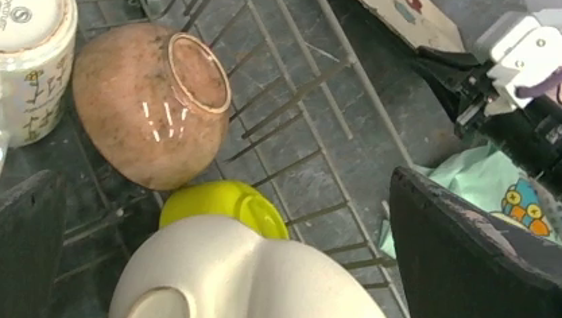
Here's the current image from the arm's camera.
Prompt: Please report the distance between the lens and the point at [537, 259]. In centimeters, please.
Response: The camera sees the point at [537, 259] at a depth of 9.2 cm.

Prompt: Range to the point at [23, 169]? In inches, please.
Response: The distance between the lens and the point at [23, 169] is 17.9 in.

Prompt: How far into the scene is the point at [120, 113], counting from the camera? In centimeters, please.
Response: The point at [120, 113] has a depth from the camera of 37.5 cm.

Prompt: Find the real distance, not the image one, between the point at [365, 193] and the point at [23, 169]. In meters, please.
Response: Going straight from the point at [365, 193] to the point at [23, 169] covers 0.335 m.

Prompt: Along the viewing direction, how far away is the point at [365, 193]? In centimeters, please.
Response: The point at [365, 193] lies at roughly 61.5 cm from the camera.

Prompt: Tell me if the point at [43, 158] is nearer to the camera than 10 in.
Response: Nope.

